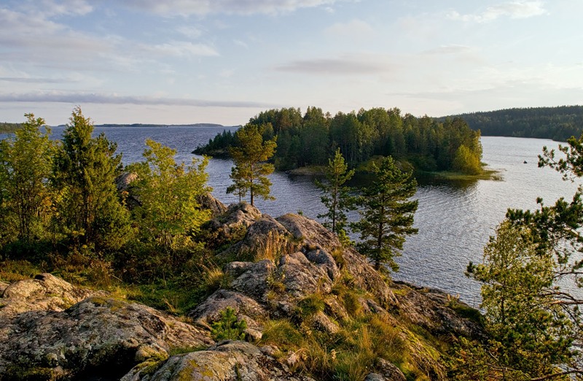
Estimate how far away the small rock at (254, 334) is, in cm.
688.3
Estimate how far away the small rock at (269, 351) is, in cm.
570.7
